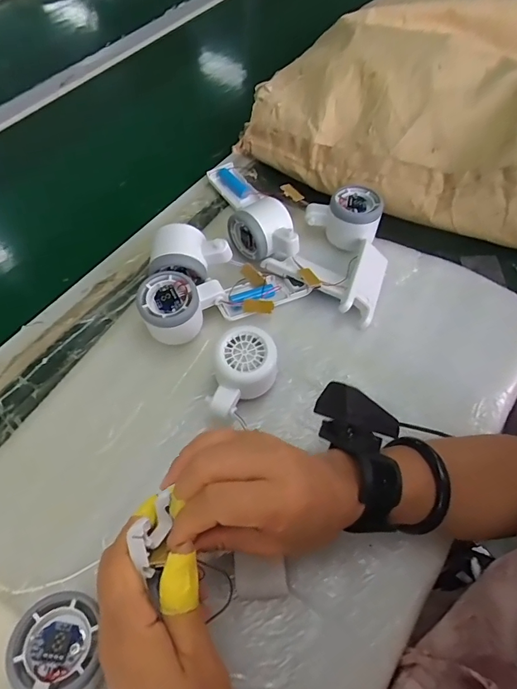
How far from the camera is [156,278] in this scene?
0.416 meters

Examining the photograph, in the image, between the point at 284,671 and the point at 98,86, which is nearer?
the point at 284,671

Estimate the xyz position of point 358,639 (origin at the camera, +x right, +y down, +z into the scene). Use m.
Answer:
(0.075, 0.220, 0.321)

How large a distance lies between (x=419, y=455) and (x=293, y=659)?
17.3 cm

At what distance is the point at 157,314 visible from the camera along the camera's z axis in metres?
0.400

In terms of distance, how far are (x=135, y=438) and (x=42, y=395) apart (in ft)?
0.339

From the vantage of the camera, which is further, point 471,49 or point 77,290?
point 471,49

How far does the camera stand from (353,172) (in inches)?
20.13

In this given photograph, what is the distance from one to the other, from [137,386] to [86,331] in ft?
0.287

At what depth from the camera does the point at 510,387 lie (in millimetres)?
426

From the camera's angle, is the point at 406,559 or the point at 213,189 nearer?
the point at 406,559

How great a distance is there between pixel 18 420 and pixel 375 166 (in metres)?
0.464

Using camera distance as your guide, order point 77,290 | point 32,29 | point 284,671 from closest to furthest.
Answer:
point 284,671 < point 77,290 < point 32,29

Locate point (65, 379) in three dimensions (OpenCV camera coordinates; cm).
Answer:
(-19.0, 3.5, 42.1)

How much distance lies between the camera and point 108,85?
69.3 cm

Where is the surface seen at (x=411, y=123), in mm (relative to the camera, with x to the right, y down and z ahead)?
(177, -256, 496)

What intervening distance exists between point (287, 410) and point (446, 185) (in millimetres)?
308

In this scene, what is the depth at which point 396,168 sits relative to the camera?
0.490 meters

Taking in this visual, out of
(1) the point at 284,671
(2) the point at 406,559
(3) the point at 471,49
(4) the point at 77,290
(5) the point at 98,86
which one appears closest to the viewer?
(1) the point at 284,671

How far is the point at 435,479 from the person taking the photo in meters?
0.311

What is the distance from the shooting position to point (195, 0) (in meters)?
0.820

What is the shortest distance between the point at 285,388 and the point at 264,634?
0.661 feet

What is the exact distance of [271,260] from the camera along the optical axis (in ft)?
1.540
